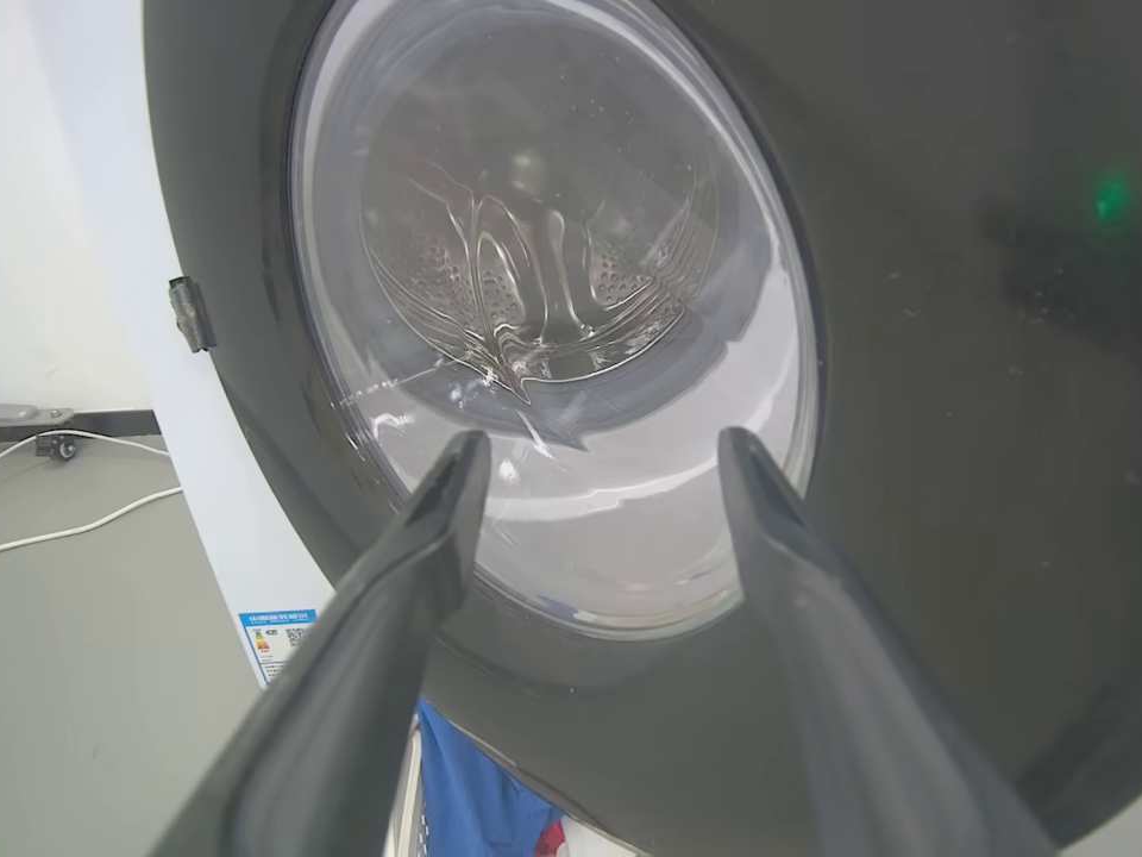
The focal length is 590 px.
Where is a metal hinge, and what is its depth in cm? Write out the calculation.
Location: (190, 311)
Edge pixels: (180, 278), (201, 350)
Size in the image = √((201 - 180)² + (350 - 278)²) = 75 px
True size ≈ 4.6 cm
Distance = focal length · true size / size in the image = 590 · 4.6 / 75 = 36.2 cm
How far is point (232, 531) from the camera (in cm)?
48.9
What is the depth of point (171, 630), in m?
0.683
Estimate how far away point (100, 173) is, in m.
0.346
